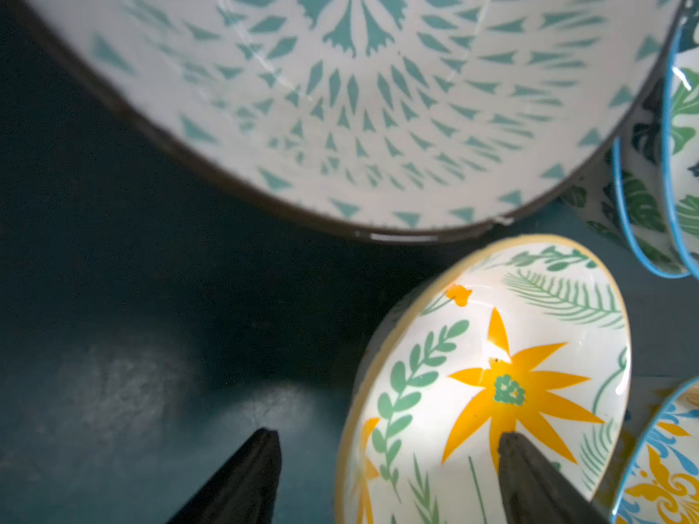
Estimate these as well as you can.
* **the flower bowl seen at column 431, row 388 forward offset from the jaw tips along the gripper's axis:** 1.6 inches
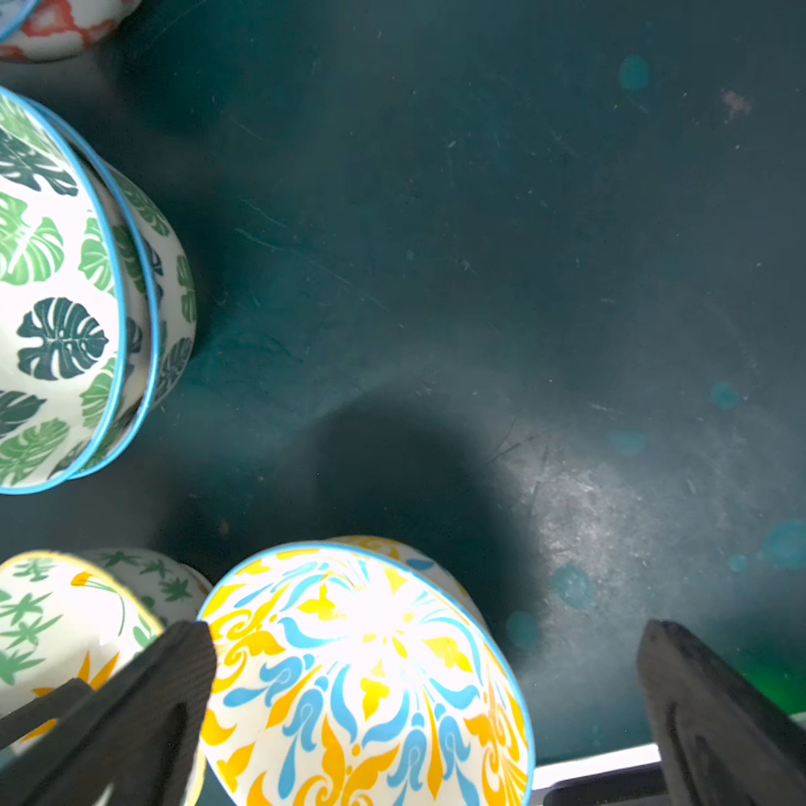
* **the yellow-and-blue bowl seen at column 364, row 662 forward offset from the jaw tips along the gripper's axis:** 2.3 inches
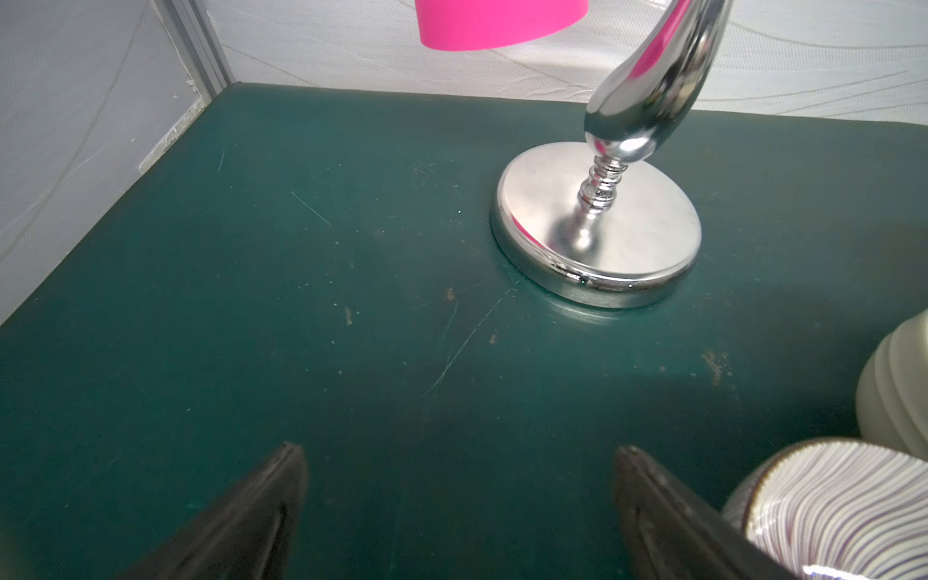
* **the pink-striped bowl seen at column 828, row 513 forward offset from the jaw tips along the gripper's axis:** 0.2 inches
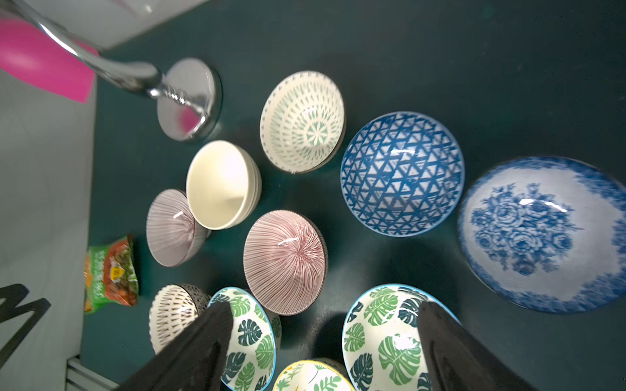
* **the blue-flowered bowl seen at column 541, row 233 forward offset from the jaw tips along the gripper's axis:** 4.5 inches
